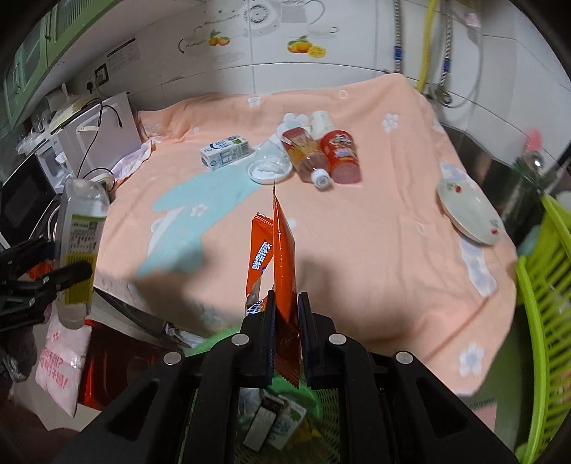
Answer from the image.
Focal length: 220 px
depth reading for the drink bottle at pixel (307, 154)	37.7 centimetres
estimated depth of the spot at (172, 258)	30.7 centimetres
